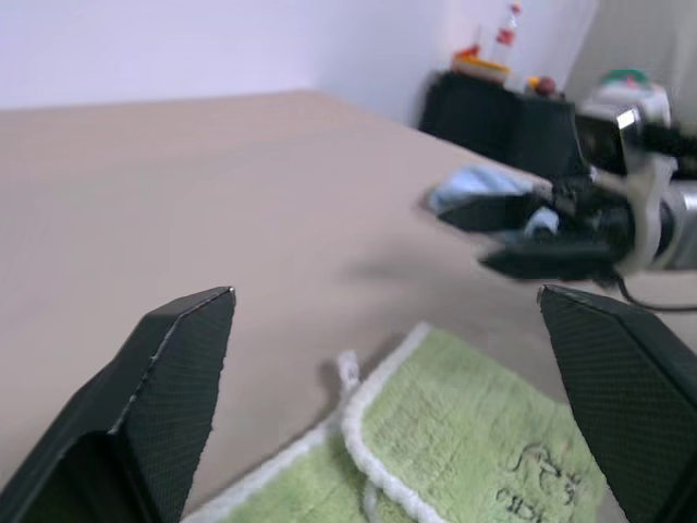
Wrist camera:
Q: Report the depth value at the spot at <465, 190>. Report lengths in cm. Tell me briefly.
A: Seen from the camera, the spot at <465, 190> lies at a depth of 49.7 cm.
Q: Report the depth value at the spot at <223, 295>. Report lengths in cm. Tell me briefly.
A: Seen from the camera, the spot at <223, 295> lies at a depth of 9.6 cm.
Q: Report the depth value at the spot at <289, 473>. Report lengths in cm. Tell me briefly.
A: Seen from the camera, the spot at <289, 473> lies at a depth of 19.3 cm.
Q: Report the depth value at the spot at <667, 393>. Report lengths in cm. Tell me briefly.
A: Seen from the camera, the spot at <667, 393> lies at a depth of 6.2 cm.
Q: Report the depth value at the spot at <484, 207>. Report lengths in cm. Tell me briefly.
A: Seen from the camera, the spot at <484, 207> lies at a depth of 29.4 cm.
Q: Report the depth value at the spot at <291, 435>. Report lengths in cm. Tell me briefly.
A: Seen from the camera, the spot at <291, 435> lies at a depth of 21.6 cm.
